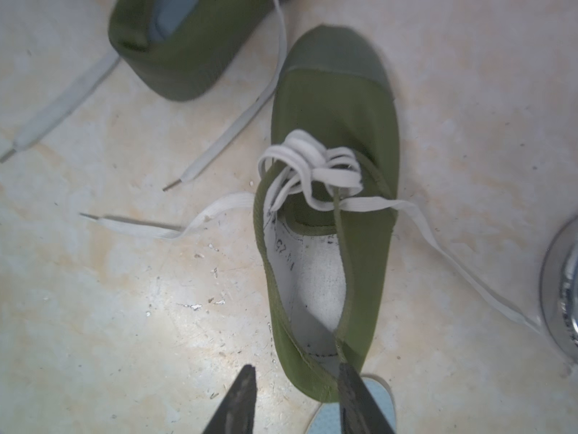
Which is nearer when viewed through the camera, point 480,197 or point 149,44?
point 149,44

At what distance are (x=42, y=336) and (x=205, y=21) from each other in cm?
27.7

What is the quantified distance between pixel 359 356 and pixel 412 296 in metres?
0.079

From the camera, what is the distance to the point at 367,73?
7.33 inches

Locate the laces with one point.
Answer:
(312, 169)

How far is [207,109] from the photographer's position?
0.735ft

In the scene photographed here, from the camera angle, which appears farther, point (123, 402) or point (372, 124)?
point (123, 402)

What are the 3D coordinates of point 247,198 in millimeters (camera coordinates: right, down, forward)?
(-37, -15, 221)

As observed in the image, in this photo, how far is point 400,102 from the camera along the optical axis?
22.2cm

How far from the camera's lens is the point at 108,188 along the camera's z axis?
223 millimetres

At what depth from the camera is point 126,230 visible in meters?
0.221

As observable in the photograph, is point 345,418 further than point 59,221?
No

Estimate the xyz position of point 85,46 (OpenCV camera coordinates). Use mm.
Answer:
(-177, -139, 228)

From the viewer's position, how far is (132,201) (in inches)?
8.75

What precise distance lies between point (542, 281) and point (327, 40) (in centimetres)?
27.4

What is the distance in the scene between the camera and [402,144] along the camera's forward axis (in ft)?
0.723

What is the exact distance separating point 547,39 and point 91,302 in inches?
18.41

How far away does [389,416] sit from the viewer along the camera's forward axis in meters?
0.207
